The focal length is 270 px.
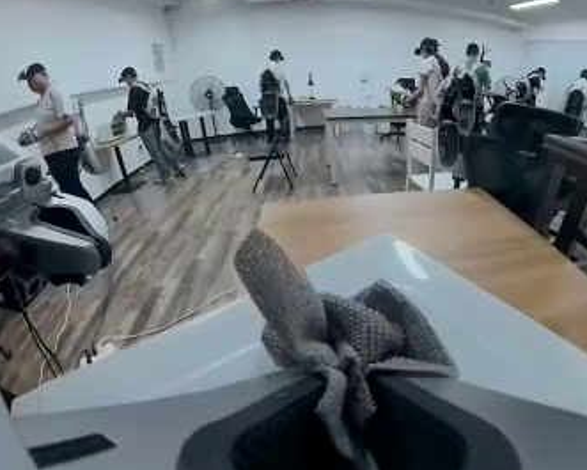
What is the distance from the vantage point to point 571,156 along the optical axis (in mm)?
478

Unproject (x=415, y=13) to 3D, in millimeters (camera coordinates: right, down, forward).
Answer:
(2204, -4562, 4118)

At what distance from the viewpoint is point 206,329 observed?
16.3 centimetres

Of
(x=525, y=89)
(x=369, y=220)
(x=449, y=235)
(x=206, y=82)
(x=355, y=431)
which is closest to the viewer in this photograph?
(x=355, y=431)

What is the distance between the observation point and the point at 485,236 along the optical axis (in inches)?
23.46

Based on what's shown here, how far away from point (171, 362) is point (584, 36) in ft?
21.211

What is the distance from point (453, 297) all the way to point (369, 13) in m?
6.229

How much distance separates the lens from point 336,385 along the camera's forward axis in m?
0.085

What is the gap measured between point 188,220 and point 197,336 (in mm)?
2774

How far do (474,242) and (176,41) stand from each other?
21.925 ft

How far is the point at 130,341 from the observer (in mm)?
1492

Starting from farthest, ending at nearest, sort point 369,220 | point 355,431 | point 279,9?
point 279,9
point 369,220
point 355,431

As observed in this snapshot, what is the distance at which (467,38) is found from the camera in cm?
410.1

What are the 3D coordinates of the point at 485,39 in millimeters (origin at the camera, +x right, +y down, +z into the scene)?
(3837, -4309, 4013)

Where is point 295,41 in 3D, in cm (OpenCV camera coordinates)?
(-14.0, -387.0, 480.1)

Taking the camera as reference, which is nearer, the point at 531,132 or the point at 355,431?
the point at 355,431

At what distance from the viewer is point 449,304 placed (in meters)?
0.146

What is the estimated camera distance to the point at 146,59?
439.0cm

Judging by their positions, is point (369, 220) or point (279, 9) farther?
point (279, 9)

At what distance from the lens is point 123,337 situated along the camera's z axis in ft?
4.999

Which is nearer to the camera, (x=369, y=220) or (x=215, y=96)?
(x=369, y=220)

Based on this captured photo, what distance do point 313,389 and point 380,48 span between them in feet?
20.291

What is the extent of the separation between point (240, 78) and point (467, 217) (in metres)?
5.826
